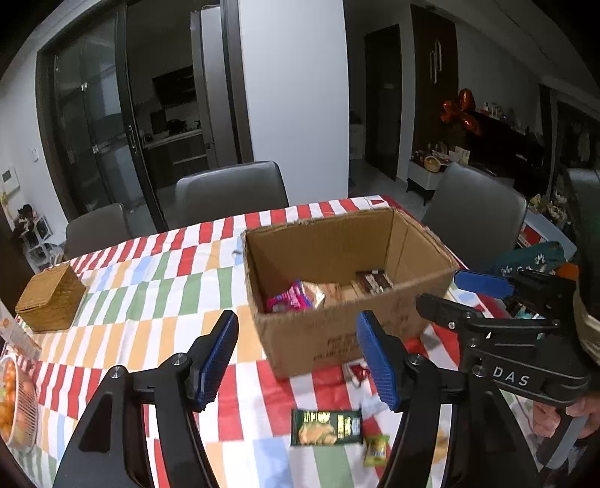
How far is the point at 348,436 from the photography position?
201 mm

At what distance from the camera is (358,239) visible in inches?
13.33

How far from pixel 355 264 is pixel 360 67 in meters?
3.554

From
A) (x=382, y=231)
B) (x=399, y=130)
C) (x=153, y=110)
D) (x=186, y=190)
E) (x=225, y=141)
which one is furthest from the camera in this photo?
(x=153, y=110)

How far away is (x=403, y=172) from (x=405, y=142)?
1.193ft

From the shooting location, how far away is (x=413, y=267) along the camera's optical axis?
1.005 feet

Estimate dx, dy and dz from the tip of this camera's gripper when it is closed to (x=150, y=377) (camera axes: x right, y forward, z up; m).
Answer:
(-0.052, -0.069, -0.009)

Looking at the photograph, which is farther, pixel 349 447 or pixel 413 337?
pixel 413 337

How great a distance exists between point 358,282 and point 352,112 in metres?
3.496

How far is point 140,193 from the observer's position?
1.319 meters

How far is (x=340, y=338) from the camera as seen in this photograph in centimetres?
22.9

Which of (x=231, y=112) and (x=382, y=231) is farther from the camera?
(x=231, y=112)

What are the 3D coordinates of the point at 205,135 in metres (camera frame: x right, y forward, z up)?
(-0.614, 1.302, 0.801)

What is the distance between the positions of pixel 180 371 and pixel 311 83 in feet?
4.526

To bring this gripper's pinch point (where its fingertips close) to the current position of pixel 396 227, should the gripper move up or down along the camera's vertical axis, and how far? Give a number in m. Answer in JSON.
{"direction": "up", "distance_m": 0.078}

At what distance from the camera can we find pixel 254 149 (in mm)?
1209

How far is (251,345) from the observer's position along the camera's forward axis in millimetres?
324

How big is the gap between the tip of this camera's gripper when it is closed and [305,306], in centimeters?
19.4

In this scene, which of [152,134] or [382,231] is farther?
[152,134]

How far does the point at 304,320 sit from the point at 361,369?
0.457 ft

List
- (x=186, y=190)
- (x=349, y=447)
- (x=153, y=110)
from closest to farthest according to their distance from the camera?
(x=349, y=447)
(x=186, y=190)
(x=153, y=110)

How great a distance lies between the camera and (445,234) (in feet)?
2.402

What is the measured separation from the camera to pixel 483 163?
1.907m

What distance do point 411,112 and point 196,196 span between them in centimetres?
239.6

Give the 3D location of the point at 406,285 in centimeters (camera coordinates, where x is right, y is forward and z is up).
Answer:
(10.4, 20.1, -2.8)

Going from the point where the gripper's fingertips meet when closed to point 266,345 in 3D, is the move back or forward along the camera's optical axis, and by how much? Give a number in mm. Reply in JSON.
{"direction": "forward", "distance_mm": 78}

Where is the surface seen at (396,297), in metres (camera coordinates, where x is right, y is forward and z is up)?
(0.095, 0.204, -0.040)
